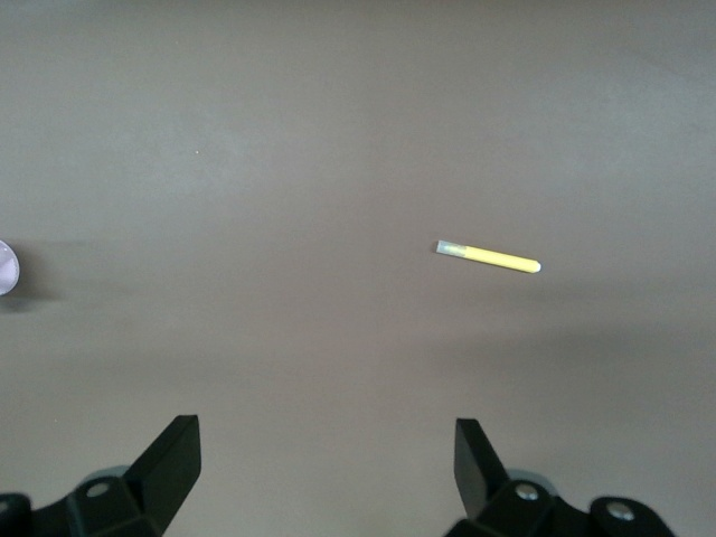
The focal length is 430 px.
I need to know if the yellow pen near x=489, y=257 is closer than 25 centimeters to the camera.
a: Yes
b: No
b
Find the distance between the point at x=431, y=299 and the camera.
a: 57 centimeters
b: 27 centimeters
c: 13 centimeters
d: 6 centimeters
a
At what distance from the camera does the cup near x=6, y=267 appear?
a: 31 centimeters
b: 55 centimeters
b
